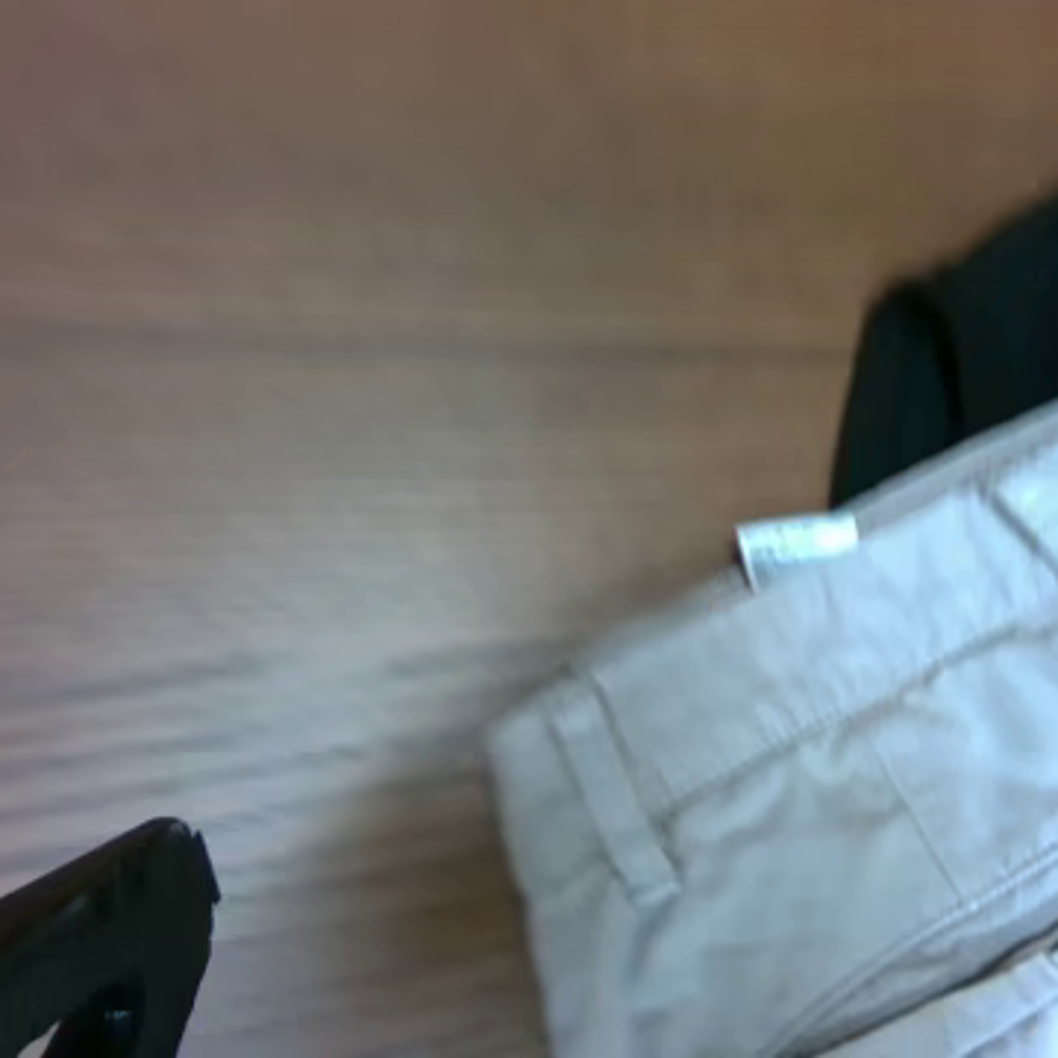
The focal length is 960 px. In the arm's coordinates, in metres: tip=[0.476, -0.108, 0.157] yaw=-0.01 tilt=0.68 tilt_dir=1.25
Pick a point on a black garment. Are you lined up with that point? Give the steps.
Black garment: at (971, 342)
Where the gripper would land if lowered straight down: (513, 790)
Offset right in the picture: about 0.136 m
Offset up in the picture: about 0.132 m
Picture right, in the arm's axes = (cos(yaw), sin(yaw)) = (cos(-0.01), sin(-0.01)) = (1.000, -0.010)
Picture up, in the arm's axes = (-sin(yaw), cos(yaw)) = (0.010, 1.000)
Move = offset right * picture right + offset up * picture up = 0.136 * (1.000, -0.010) + 0.132 * (0.010, 1.000) = (0.137, 0.131) m
New position = tip + move = (0.476, -0.108) + (0.137, 0.131) = (0.613, 0.023) m
Distance to move = sqrt(0.137^2 + 0.131^2) = 0.190 m
Lined up (within 0.02 m)? 0.190 >= 0.02, so no
